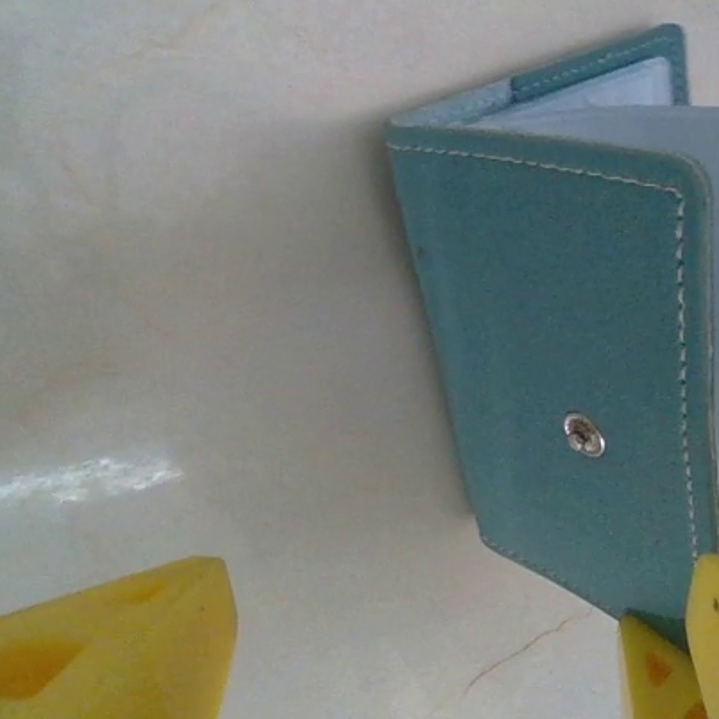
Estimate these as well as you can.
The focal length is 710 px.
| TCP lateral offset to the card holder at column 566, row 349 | right: 0.018 meters |
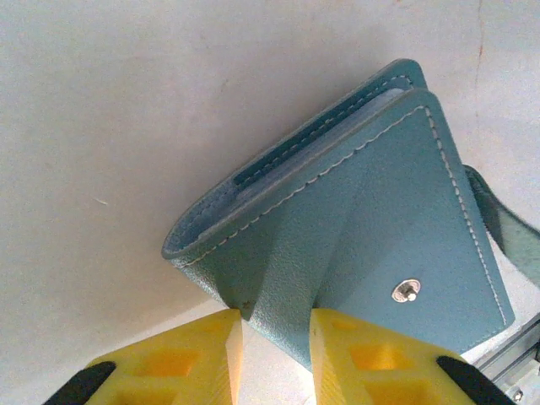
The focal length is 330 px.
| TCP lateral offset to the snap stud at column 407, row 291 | right: 0.038 meters |
